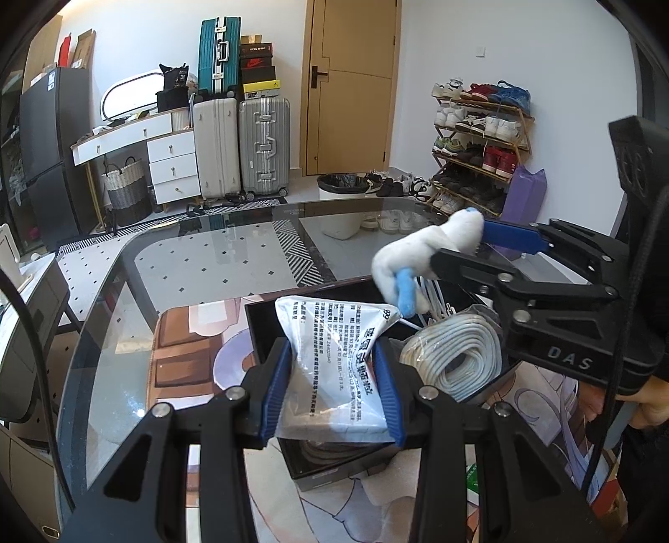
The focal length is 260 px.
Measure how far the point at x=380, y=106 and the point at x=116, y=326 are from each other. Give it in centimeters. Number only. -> 262.8
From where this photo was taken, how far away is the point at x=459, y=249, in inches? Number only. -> 5.9
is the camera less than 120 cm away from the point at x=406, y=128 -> No.
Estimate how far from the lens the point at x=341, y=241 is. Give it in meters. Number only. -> 0.422
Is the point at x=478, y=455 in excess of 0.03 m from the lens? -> Yes.
